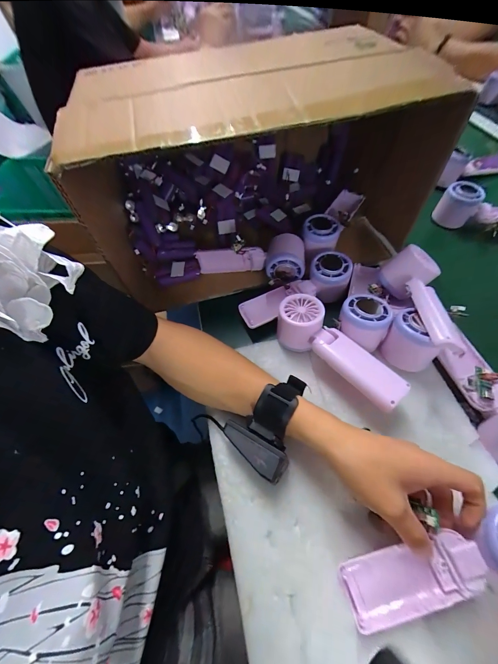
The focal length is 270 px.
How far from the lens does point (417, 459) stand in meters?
0.22

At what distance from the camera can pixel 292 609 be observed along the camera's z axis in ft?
0.72

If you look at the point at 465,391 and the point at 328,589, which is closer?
the point at 328,589

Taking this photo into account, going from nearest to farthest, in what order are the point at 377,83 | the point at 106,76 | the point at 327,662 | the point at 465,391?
the point at 327,662, the point at 377,83, the point at 465,391, the point at 106,76

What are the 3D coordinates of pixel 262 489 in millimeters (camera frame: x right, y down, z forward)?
(14, 159, 268)

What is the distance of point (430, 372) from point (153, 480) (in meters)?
0.34

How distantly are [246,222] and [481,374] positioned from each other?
1.329 feet

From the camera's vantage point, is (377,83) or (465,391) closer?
(377,83)

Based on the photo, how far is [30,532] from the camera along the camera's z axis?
6.37 inches

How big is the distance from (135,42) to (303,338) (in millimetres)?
1038

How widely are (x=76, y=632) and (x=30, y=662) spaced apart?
2.4 centimetres

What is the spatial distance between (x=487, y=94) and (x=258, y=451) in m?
1.19

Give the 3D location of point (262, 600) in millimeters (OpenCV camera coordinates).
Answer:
(11, 227, 224)

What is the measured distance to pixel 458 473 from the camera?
21.5 centimetres

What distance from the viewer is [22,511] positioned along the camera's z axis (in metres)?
0.16

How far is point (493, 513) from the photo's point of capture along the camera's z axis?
21.1 centimetres

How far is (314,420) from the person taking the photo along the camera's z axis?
243 mm

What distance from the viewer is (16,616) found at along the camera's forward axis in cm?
14.6

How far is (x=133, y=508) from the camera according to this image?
0.24m

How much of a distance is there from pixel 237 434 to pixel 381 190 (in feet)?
1.77

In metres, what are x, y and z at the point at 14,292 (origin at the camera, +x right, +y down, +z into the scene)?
(-0.172, -0.029, 0.195)

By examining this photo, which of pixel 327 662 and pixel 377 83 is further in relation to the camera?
pixel 377 83

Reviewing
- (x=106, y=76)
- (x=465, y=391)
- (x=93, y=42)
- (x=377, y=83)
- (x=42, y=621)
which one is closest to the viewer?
(x=42, y=621)
